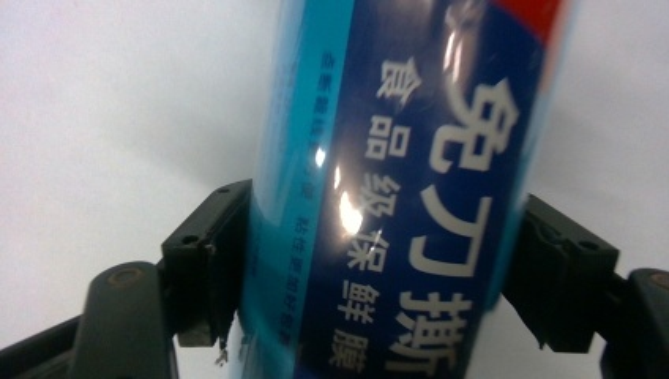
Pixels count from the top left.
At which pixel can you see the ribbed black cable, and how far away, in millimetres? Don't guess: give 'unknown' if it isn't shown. unknown
